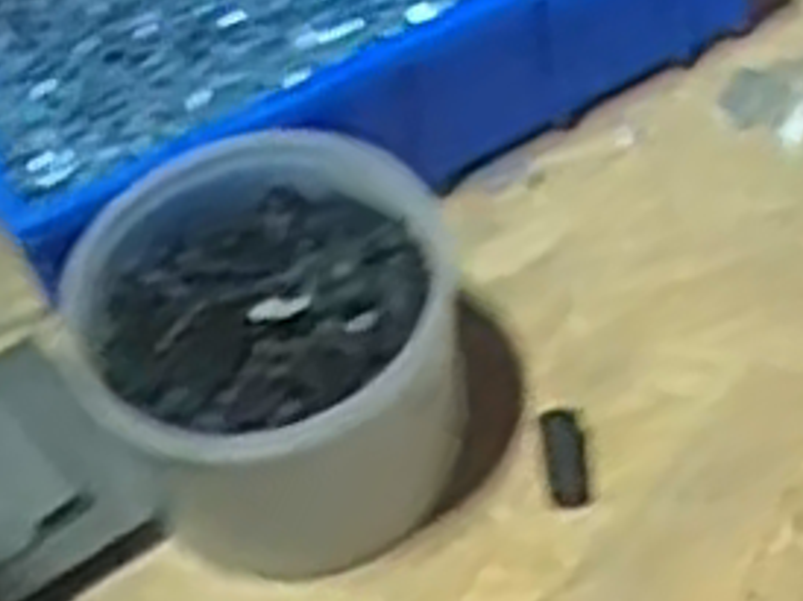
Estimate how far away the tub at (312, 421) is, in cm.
61.6
